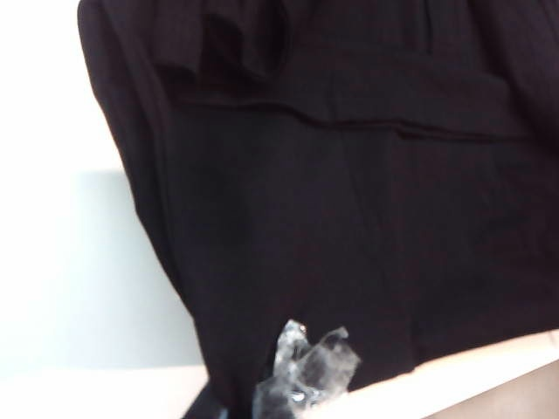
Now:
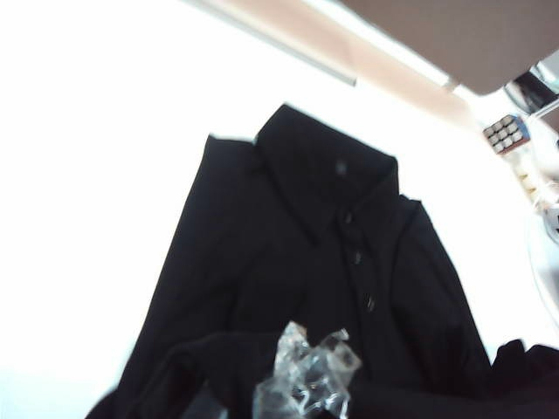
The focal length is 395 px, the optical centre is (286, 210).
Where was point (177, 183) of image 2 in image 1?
out of view
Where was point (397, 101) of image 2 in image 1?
out of view
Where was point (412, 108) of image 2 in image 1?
out of view
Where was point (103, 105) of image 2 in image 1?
out of view
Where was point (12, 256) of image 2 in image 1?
out of view
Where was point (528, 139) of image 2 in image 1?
out of view
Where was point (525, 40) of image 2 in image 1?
out of view
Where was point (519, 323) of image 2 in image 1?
out of view
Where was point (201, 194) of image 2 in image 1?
out of view
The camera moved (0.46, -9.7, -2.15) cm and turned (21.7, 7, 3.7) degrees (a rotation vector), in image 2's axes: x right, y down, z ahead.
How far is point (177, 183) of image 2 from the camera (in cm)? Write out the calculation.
In image 1: out of view, so can't triangulate
Estimated depth ≈ 29.8 cm
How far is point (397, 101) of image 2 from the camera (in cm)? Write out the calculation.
In image 1: out of view, so can't triangulate
Estimated depth ≈ 62.5 cm
